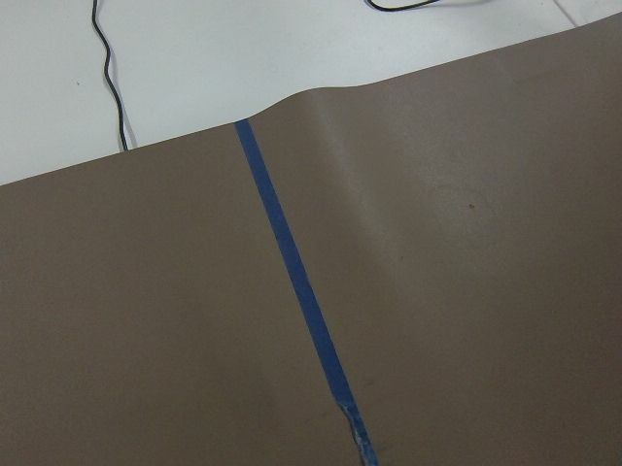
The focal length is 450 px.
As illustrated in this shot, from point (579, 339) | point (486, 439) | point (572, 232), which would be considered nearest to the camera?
point (486, 439)

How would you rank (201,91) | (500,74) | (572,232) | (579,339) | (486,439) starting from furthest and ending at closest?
1. (201,91)
2. (500,74)
3. (572,232)
4. (579,339)
5. (486,439)

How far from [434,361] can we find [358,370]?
0.043 metres

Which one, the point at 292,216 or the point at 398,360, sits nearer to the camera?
the point at 398,360

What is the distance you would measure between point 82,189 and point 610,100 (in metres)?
0.376

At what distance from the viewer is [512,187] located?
11.71 inches

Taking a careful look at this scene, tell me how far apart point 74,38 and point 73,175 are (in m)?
0.279

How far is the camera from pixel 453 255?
0.908 ft

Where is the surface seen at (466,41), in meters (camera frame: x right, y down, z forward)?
(0.171, -0.214, 0.497)

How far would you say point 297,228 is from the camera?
28.3 cm

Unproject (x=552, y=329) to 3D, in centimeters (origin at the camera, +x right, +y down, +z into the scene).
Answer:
(13.8, 5.4, 25.8)

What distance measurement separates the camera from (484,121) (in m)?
0.320

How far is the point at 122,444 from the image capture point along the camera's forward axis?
0.761ft

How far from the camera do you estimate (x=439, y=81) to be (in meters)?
0.334

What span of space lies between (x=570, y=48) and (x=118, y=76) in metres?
0.419

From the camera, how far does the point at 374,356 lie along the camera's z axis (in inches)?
9.87

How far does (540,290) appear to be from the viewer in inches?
10.56

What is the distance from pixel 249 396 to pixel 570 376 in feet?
0.576

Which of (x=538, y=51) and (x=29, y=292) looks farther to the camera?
(x=538, y=51)

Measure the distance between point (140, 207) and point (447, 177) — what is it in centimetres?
20.1

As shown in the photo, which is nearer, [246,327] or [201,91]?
[246,327]

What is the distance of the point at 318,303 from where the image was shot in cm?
26.3

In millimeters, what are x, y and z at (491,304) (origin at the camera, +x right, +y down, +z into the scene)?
(105, 40, 264)
